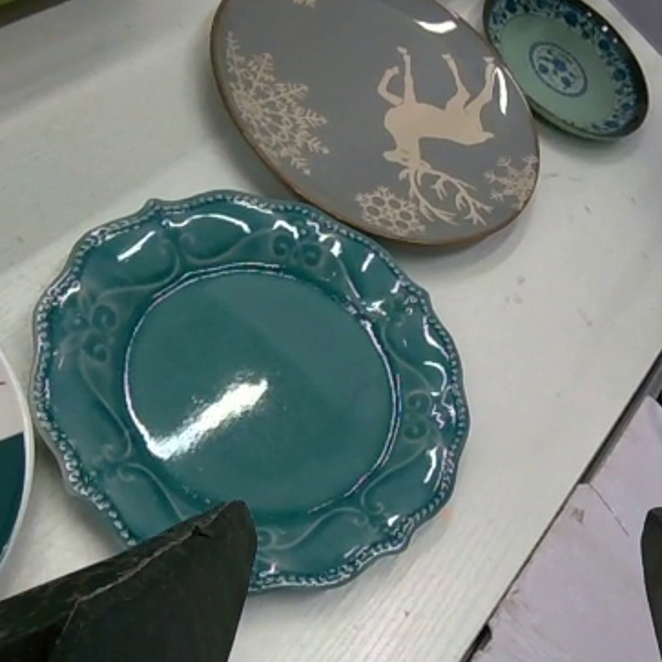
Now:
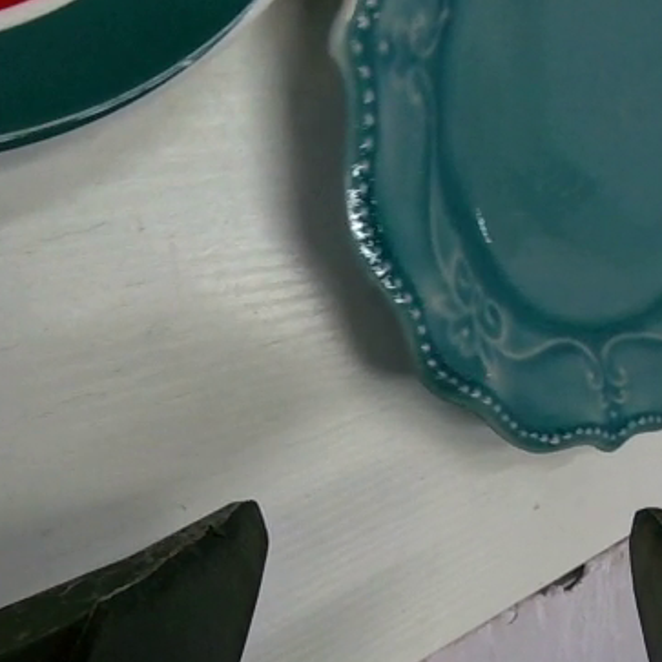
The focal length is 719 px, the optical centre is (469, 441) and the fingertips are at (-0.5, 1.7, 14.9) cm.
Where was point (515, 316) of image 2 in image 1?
[281, 525]
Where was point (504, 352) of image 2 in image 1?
[280, 547]
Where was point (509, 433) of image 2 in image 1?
[313, 585]
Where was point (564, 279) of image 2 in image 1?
[303, 485]
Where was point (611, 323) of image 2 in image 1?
[357, 483]
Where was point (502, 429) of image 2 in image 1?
[306, 586]
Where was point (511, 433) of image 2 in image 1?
[315, 584]
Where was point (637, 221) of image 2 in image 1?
[326, 425]
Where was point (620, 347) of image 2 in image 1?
[372, 491]
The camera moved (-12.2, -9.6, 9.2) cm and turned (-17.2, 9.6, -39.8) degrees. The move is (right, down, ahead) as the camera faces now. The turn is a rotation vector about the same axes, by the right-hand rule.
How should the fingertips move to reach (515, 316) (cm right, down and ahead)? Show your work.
Match in image 1: (281, 525)
Lens distortion: small
Corrected for the turn = (281, 525) rotated by (17.2, -9.6, 39.8) degrees = (209, 123)
Parallax in x = 209 - 515 = -306 px
Pixels from centre = 209 - 469 = -260 px
Depth = (focal length × move right - pixels from centre × move ahead) / parallax = (719 × (-12.2) - (-260) × 9.2) / (-306) = (-8771.8 - (-2392)) / (-306) = -6379.8 / (-306) = 20.8 cm
Right of the camera = (x - centre x) × depth / focal length = (515 - 469) × 20.8 / 719 = 1.3 cm
Down from the camera = (y - centre y) × depth / focal length = (316 - 441) × 20.8 / 719 = -3.6 cm
From the fingertips = (right, down, depth) - fingertips = (1.3, -3.6, 20.8) - (-0.5, 1.7, 14.9) = (1.8, -5.3, 5.9) cm
Between the fingers? no
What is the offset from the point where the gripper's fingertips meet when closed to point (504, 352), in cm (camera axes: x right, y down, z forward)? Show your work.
Match in image 1: (280, 547)
Lens distortion: small
Corrected for the turn = (280, 547) rotated by (17.2, -9.6, 39.8) degrees = (195, 143)
Parallax in x = 195 - 504 = -309 px
Pixels from centre = 195 - 469 = -274 px
Depth = (focal length × move right - pixels from centre × move ahead) / parallax = (719 × (-12.2) - (-274) × 9.2) / (-309) = (-8771.8 - (-2520.8)) / (-309) = -6251 / (-309) = 20.2 cm
Right of the camera = (x - centre x) × depth / focal length = (504 - 469) × 20.2 / 719 = 1.0 cm
Down from the camera = (y - centre y) × depth / focal length = (352 - 441) × 20.2 / 719 = -2.5 cm
From the fingertips = (right, down, depth) - fingertips = (1.0, -2.5, 20.2) - (-0.5, 1.7, 14.9) = (1.5, -4.2, 5.3) cm
Between the fingers? no
